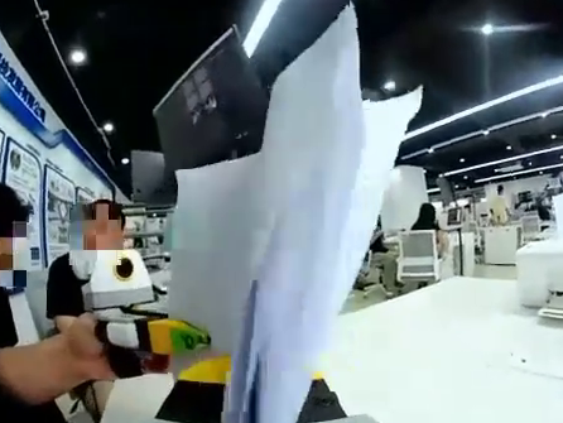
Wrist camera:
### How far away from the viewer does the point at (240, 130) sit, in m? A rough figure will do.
approx. 0.7 m

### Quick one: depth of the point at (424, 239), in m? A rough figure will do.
approx. 2.5 m

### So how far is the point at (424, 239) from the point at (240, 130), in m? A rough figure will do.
approx. 2.4 m

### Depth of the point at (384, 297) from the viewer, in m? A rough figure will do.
approx. 3.6 m

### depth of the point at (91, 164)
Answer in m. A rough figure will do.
approx. 3.4 m

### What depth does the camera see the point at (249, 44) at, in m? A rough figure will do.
approx. 1.9 m

